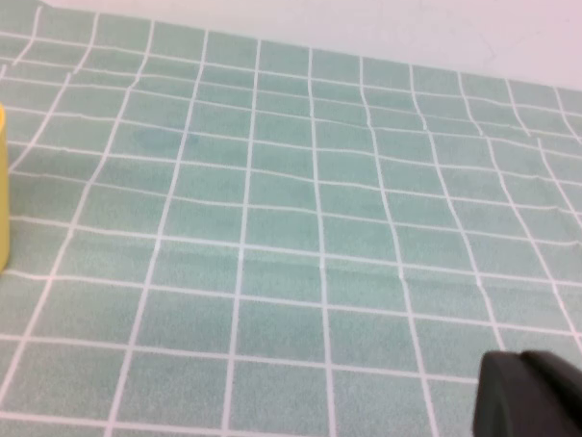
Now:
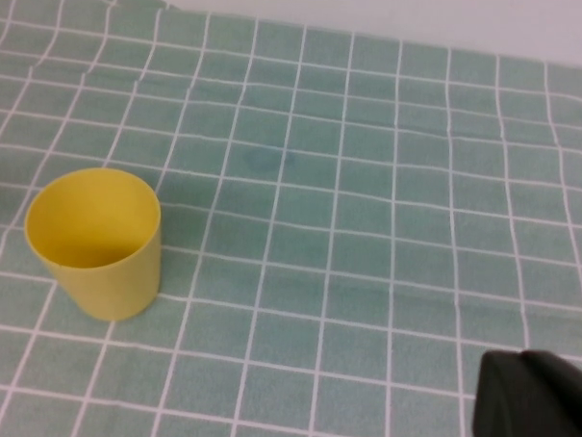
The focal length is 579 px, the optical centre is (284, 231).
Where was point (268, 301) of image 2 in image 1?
[164, 278]
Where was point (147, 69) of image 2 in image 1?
[21, 59]
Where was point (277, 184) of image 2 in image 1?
[176, 161]
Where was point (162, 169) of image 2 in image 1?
[27, 145]
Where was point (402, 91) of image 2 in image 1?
[315, 90]
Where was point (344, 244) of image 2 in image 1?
[261, 218]
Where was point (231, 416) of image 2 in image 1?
[104, 417]
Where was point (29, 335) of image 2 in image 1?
out of view
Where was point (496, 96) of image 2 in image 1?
[413, 98]
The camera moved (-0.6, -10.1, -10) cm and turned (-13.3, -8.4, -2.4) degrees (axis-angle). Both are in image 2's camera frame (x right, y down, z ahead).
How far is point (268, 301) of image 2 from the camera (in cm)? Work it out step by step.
Match in image 1: (164, 278)
Lens distortion: small
Corrected for the turn = (164, 278) rotated by (13.3, 8.4, 2.4) degrees = (251, 140)
Disparity in y = 140 − 301 = -161 px
Pixels from centre = 140 − 231 = -91 px
Depth = (focal length × move down − pixels from centre × move ahead) / disparity = (579 × (-10.1) − (-91) × (-10)) / (-161) = (-5847.9 − 910) / (-161) = -6757.9 / (-161) = 42.0 cm
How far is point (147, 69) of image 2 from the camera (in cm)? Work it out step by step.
Match in image 1: (21, 59)
Lens distortion: small
Corrected for the turn = (21, 59) rotated by (13.3, 8.4, 2.4) degrees = (107, -97)
Disparity in y = -97 − 69 = -166 px
Pixels from centre = -97 − 231 = -328 px
Depth = (focal length × move down − pixels from centre × move ahead) / disparity = (579 × (-10.1) − (-328) × (-10)) / (-166) = (-5847.9 − 3280) / (-166) = -9127.9 / (-166) = 55.0 cm
